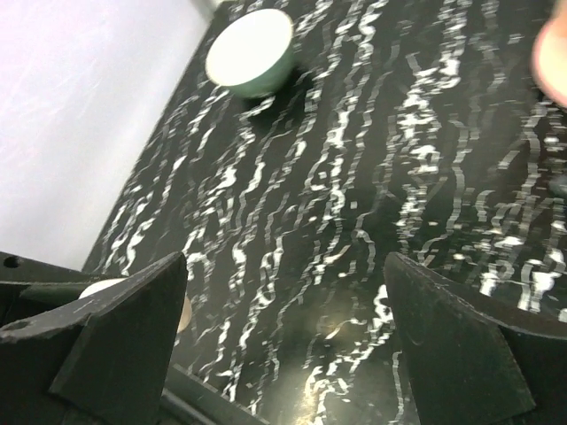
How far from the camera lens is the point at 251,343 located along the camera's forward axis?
0.454 m

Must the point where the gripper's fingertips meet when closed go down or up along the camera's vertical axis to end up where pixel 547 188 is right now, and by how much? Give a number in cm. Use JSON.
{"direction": "up", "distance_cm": 5.0}

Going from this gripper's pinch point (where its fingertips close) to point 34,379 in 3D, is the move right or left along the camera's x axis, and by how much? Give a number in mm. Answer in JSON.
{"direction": "left", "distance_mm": 43}

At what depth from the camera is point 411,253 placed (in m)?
0.413

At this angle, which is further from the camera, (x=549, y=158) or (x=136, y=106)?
(x=136, y=106)

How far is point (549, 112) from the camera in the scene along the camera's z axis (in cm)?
40.8

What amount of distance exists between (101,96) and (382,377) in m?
0.660

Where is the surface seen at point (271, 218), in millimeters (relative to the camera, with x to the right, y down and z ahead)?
(-23, 3, 512)

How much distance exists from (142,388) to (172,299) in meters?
0.034

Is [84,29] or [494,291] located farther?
[84,29]

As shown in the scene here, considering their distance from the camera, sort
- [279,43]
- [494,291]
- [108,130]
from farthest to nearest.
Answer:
1. [108,130]
2. [279,43]
3. [494,291]

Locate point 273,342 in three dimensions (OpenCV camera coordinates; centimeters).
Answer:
(-1.7, 16.1, 44.3)

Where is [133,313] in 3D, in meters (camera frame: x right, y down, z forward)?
(-0.044, 0.028, 0.099)

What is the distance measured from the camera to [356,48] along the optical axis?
0.567 meters

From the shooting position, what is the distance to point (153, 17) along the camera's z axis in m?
0.693

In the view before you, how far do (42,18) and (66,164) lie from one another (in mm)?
232

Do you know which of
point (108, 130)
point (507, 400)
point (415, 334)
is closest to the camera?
point (507, 400)

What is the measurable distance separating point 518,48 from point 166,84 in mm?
633

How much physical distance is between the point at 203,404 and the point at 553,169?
1.679ft

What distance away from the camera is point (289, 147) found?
1.795ft

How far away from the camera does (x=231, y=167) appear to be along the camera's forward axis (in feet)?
1.905

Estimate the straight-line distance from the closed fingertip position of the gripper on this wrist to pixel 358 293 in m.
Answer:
0.296

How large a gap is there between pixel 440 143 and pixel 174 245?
42.6 centimetres

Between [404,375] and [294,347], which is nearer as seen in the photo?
[404,375]

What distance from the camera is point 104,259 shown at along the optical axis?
624 millimetres

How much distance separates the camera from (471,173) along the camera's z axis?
1.374ft

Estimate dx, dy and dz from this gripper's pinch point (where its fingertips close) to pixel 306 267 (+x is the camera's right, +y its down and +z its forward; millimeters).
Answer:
(27, 49, 312)
